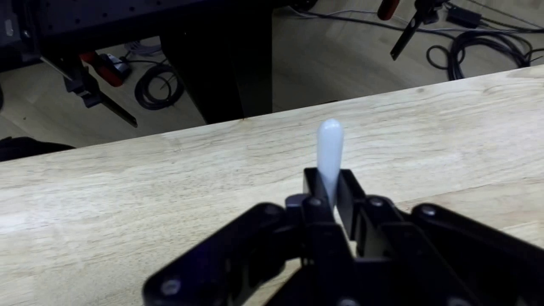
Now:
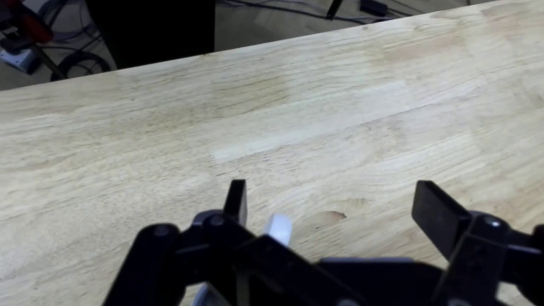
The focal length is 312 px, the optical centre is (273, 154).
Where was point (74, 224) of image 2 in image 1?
[113, 277]
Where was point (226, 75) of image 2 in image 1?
[261, 141]
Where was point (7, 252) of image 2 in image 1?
[61, 294]
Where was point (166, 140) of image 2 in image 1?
[198, 205]
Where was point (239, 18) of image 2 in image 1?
[309, 31]
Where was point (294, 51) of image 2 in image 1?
[335, 116]
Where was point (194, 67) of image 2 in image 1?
[232, 132]
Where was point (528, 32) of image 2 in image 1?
out of view
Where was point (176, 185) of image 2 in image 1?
hidden
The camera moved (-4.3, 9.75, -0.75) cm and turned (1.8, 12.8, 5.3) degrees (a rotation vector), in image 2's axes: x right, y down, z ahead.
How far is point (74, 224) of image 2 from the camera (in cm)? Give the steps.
Match in image 1: (113, 277)
Lens distortion: small
Without the rotation = (113, 277) rotated by (-1.8, -12.8, -5.3) degrees = (24, 329)
Parallax in y = 329 − 224 = 105 px
Pixels from centre = 329 − 154 = 175 px
Depth = (focal length × move down − pixels from centre × move ahead) / parallax = (312 × 9.75 − 175 × (-0.75)) / 105 = (3042 − (-131.25)) / 105 = 3173.25 / 105 = 30.2 cm
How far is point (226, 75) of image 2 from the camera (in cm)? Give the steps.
Match in image 1: (261, 141)
Lens distortion: small
Without the rotation = (261, 141) rotated by (-1.8, -12.8, -5.3) degrees = (189, 155)
Parallax in y = 155 − 75 = 80 px
Pixels from centre = 155 − 154 = 1 px
Depth = (focal length × move down − pixels from centre × move ahead) / parallax = (312 × 9.75 − 1 × (-0.75)) / 80 = (3042 − (-0.75)) / 80 = 3042.75 / 80 = 38.0 cm
